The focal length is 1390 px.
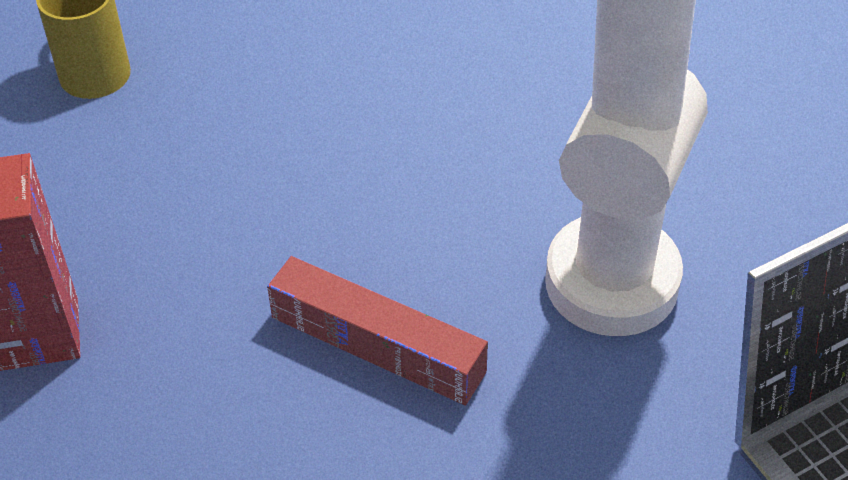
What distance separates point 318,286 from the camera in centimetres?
118.1

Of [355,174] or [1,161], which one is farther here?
[355,174]

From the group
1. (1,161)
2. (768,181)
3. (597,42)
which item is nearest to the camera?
(597,42)

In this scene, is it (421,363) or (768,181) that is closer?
(421,363)

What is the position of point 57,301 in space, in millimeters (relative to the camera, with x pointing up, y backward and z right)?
(-50, -1130, -297)

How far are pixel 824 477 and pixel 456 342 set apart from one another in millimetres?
311

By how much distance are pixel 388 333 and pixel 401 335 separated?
0.036 feet

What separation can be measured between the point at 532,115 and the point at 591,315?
270mm

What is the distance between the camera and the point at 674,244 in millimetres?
1226

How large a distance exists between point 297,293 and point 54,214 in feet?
0.90

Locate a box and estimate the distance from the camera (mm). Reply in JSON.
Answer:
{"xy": [378, 330], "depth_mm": 1151}

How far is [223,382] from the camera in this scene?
117.6 cm

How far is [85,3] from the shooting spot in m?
1.39

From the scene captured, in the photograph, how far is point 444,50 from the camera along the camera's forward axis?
1436mm

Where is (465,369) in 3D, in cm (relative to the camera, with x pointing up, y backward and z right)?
(-10.5, -112.6, 3.4)

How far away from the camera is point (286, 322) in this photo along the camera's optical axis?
3.972ft

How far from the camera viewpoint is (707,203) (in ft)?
4.26

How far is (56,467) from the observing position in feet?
3.69
